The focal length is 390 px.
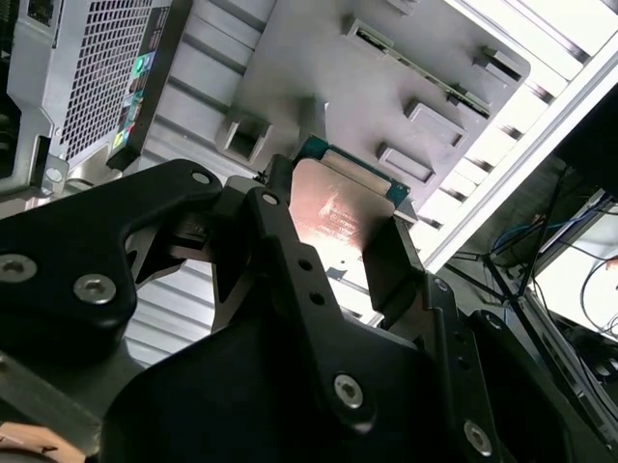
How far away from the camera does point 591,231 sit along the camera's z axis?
4.086 feet

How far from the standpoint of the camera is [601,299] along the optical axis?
141.3 cm

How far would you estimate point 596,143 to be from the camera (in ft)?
3.608

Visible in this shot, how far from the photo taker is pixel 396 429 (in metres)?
0.066

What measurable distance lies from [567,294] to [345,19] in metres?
1.490

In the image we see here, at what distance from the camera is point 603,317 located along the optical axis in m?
1.465

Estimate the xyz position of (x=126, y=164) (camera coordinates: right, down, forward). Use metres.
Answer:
(-0.163, -0.059, 0.344)

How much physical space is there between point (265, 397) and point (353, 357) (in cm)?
1.7

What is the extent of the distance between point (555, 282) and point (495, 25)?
1.337m

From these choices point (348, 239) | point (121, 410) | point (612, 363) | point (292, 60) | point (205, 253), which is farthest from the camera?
point (612, 363)

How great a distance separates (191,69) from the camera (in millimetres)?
340

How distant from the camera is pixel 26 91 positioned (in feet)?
0.607

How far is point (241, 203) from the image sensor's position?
0.112 meters

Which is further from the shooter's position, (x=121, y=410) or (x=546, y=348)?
(x=546, y=348)

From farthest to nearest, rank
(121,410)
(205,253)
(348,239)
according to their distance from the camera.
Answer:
1. (348,239)
2. (205,253)
3. (121,410)

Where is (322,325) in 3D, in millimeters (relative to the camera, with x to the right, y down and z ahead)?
(3, 18, 72)

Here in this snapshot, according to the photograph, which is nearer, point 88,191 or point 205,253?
point 88,191

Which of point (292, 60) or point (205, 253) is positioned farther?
point (292, 60)

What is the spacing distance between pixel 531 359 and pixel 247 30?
0.320 metres

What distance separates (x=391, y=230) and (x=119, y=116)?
26.1 centimetres

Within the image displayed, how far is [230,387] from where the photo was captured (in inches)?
2.41

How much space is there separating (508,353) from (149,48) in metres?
0.318

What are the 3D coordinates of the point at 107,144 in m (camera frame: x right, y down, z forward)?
(-0.163, -0.070, 0.310)
